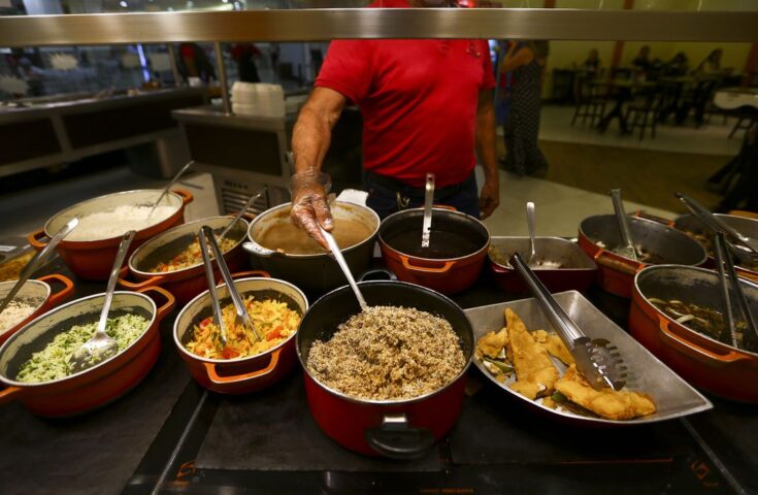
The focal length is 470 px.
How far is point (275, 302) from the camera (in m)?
0.905
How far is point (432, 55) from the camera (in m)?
1.369
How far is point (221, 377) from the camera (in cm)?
71.6
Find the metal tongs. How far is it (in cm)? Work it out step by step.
Pixel: (574, 339)
Opposite edges: (511, 258), (621, 388)
Size in pixels = √((621 - 511)² + (388 - 258)²) = 170 px
Actual size ≈ 27.6 cm
Depth = focal length × actual size / size in pixels = 470 × 27.6 / 170 = 76.3 cm
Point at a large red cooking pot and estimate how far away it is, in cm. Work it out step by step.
Pixel: (384, 415)
Opposite edges: (363, 283), (400, 458)
Size in pixels = √((400 - 363)² + (458 - 283)²) = 179 px
Actual size ≈ 25.2 cm
Depth = focal length × actual size / size in pixels = 470 × 25.2 / 179 = 66.2 cm
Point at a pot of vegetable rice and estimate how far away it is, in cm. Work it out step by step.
Pixel: (386, 367)
Opposite edges: (369, 283), (402, 458)
Size in pixels = √((402 - 369)² + (458 - 283)²) = 178 px
Actual size ≈ 27.3 cm
Depth = focal length × actual size / size in pixels = 470 × 27.3 / 178 = 72.1 cm
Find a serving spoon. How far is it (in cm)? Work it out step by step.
Pixel: (100, 337)
Opposite edges: (87, 368), (131, 230)
Size in pixels = √((131 - 87)² + (368 - 230)²) = 145 px
Actual size ≈ 24.4 cm
Depth = focal length × actual size / size in pixels = 470 × 24.4 / 145 = 79.1 cm
